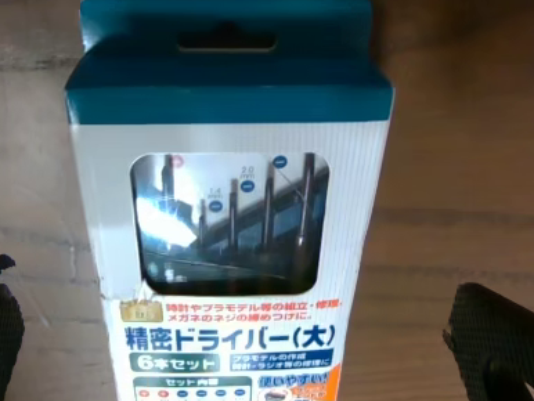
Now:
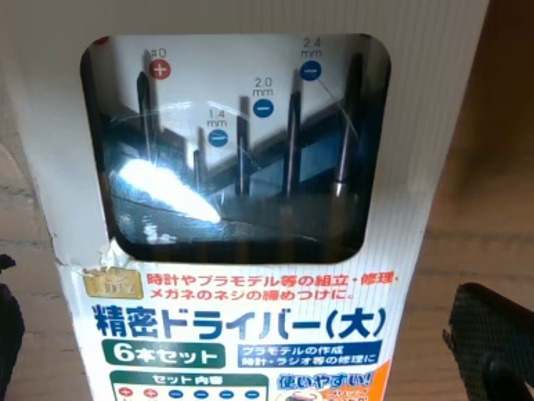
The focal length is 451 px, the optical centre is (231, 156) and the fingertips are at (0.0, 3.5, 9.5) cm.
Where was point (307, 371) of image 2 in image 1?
[280, 373]
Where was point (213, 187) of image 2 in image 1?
[212, 241]
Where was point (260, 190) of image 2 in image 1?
[245, 242]
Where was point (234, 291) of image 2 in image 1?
[228, 314]
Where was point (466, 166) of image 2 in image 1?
[390, 220]
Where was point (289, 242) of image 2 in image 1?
[265, 279]
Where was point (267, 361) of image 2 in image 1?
[251, 366]
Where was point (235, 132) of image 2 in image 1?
[228, 203]
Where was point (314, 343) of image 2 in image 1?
[285, 351]
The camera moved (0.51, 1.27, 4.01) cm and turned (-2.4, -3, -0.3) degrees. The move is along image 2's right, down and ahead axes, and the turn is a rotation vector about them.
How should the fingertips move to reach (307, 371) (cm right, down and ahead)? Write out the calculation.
In image 1: (280, 373)
Lens distortion: small
With the camera's turn undone = (280, 373) rotated by (2.4, 3, 0.3) degrees = (302, 352)
Parallax in y = 352 - 371 = -19 px
Pixels from centre = 352 - 156 = 196 px
Depth = (focal length * move down - pixels from centre * move ahead) / parallax = (451 * 1.27 - 196 * 4.01) / (-19) = (572.77 - 785.96) / (-19) = -213.19 / (-19) = 11.2 cm
Right of the camera = (x - centre x) * depth / focal length = (307 - 231) * 11.2 / 451 = 1.9 cm
Down from the camera = (y - centre y) * depth / focal length = (371 - 156) * 11.2 / 451 = 5.3 cm
From the fingertips = (right, down, depth) - fingertips = (1.9, 5.3, 11.2) - (0.0, 3.5, 9.5) = (1.9, 1.8, 1.7) cm
Would closing now pinch that exact spot? no
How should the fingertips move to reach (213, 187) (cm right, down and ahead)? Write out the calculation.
In image 1: (212, 241)
Lens distortion: small
With the camera's turn undone = (212, 241) rotated by (2.4, 3, 0.3) degrees = (235, 221)
Parallax in y = 221 - 187 = 34 px
Pixels from centre = 221 - 156 = 65 px
Depth = (focal length * move down - pixels from centre * move ahead) / parallax = (451 * 1.27 - 65 * 4.01) / 34 = (572.77 - 260.65) / 34 = 312.12 / 34 = 9.2 cm
Right of the camera = (x - centre x) * depth / focal length = (213 - 231) * 9.2 / 451 = -0.4 cm
Down from the camera = (y - centre y) * depth / focal length = (187 - 156) * 9.2 / 451 = 0.6 cm
From the fingertips = (right, down, depth) - fingertips = (-0.4, 0.6, 9.2) - (0.0, 3.5, 9.5) = (-0.4, -2.9, -0.3) cm
Would closing now pinch that exact spot? no
